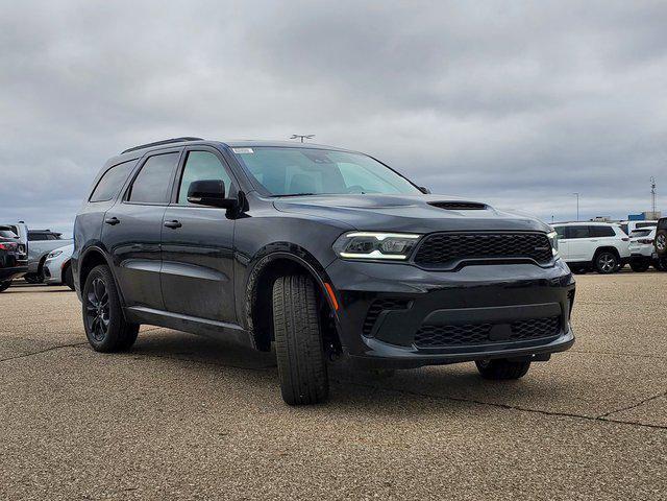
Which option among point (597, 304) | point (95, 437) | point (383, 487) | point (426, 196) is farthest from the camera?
point (597, 304)

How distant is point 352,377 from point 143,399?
4.89 ft

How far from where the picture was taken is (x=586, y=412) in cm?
434

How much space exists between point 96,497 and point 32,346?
464 cm

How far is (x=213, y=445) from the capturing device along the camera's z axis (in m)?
3.83

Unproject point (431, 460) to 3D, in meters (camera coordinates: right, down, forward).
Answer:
(0.45, 0.96, 3.50)

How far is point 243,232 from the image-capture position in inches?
195

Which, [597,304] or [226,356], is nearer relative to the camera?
[226,356]

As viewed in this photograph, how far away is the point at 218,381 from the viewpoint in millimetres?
5496

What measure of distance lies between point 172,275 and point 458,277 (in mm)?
2415

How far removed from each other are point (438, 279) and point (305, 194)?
4.66ft

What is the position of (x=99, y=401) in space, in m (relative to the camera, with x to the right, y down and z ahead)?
(-1.49, 0.96, 4.90)

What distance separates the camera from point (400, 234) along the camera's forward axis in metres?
4.23

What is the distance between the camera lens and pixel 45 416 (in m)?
4.51

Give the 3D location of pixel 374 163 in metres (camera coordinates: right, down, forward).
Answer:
(0.34, -0.73, 6.44)

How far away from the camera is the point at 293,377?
14.6 ft

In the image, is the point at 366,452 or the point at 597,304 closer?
the point at 366,452

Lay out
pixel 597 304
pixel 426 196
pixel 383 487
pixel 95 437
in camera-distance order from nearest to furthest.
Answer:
pixel 383 487
pixel 95 437
pixel 426 196
pixel 597 304

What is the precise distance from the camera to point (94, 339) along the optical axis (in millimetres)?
6914

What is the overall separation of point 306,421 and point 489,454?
1.12m

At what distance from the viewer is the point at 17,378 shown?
5.72 metres

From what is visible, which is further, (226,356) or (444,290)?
(226,356)

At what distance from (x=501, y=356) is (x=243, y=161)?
230 cm
